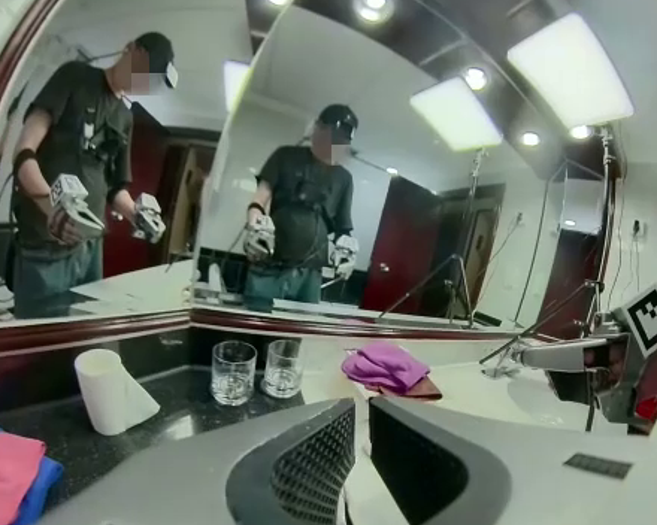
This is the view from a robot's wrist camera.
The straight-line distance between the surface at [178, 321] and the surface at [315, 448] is 16.8 inches.
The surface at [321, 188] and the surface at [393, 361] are 35.0 inches apart.
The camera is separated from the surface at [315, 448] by 2.6 inches.
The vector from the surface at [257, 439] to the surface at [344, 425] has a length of 1.5 inches.
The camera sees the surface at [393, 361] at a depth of 16.4 inches.
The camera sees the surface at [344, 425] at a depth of 3.2 inches.
